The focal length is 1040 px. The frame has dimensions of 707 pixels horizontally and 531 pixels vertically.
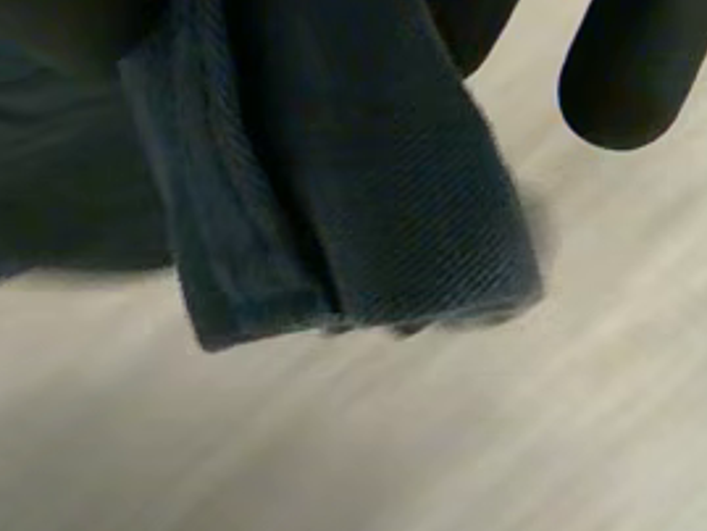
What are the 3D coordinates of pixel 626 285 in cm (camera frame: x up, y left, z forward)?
(-0.9, -14.5, 56.5)

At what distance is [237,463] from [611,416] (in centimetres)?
20.4

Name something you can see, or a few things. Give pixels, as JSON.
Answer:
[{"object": "cloth", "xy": [314, 153]}]

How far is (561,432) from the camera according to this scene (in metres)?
0.556

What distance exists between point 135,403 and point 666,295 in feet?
1.011

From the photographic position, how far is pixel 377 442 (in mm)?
579

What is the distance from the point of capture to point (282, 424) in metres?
0.596

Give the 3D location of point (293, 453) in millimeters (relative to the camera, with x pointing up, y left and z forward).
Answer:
(-102, 34, 591)

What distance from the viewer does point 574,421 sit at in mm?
555

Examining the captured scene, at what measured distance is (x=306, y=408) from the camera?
23.44 inches

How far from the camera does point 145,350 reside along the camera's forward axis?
63.3cm

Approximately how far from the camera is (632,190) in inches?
22.69

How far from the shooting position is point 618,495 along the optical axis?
541 millimetres
